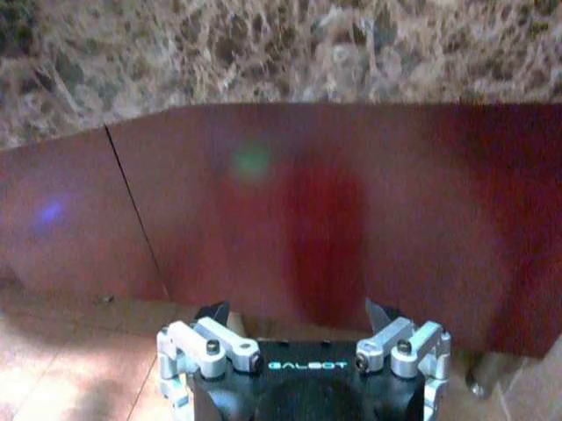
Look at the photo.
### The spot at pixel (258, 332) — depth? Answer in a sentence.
From the lens, the spot at pixel (258, 332) is about 32.2 inches away.

